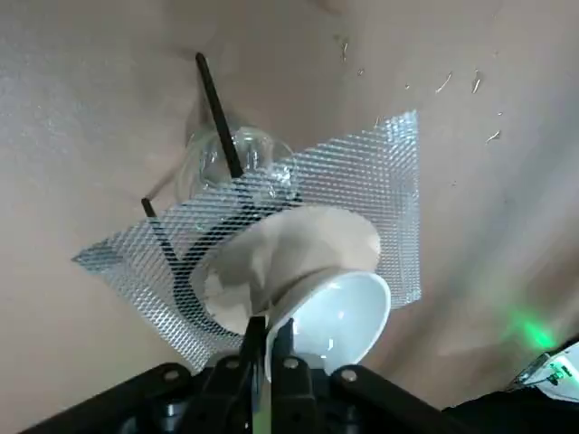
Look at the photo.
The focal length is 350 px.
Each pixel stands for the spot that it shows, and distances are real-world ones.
| the point at (541, 396) → the point at (204, 320) length | 1222mm |
| point-to-point distance the point at (263, 122)–the point at (527, 157) | 302mm |
| real distance the point at (204, 162) to the point at (314, 71) | 97mm |
| distance from camera to the point at (263, 122) | 247mm |
| closest to lens, the point at (527, 157) or the point at (204, 320) | the point at (204, 320) |
| depth of the point at (541, 396) | 1002mm |
